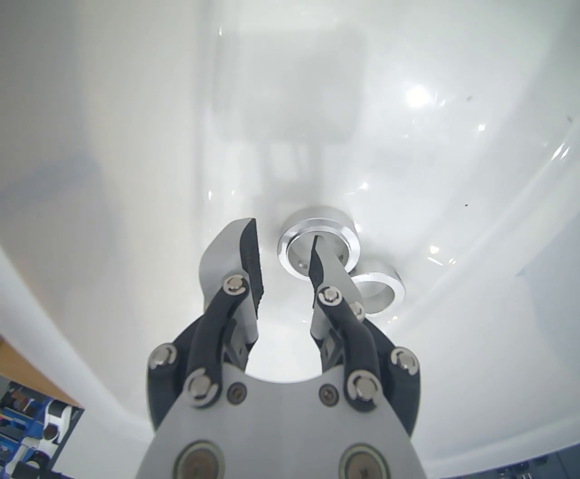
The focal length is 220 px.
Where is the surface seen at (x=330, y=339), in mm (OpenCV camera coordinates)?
(18, 36, 80)

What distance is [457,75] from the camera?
0.08m

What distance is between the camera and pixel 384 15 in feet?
0.25

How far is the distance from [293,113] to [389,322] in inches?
6.96

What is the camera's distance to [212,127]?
0.11 m

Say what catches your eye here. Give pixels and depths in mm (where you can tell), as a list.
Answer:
- metal ring [349, 237]
- worktop [137, 136]: 113 mm

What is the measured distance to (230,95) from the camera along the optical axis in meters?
0.10

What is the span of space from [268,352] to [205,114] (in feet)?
0.74

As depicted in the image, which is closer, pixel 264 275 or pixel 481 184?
pixel 481 184

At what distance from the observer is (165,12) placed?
8.1 centimetres

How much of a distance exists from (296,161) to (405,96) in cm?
5.6

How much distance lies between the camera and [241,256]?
9.5 centimetres

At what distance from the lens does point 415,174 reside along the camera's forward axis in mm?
109

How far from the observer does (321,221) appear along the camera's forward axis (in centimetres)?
12.3

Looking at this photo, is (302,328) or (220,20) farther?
(302,328)

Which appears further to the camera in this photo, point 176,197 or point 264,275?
point 264,275

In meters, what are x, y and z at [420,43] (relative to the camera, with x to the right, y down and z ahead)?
(0.055, -0.079, 0.079)

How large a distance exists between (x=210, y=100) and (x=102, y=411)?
0.87 m
